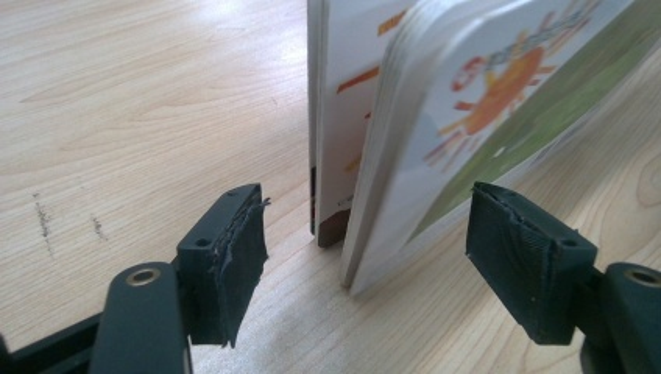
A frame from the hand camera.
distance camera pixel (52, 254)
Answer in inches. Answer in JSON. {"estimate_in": 6.2}
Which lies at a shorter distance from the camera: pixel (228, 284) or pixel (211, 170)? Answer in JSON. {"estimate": "pixel (228, 284)"}
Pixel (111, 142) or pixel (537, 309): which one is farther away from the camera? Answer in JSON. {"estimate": "pixel (111, 142)"}
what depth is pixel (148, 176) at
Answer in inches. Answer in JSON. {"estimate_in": 7.3}
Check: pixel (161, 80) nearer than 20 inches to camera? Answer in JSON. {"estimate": true}
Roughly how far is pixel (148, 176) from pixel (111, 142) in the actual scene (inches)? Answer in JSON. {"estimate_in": 1.5}
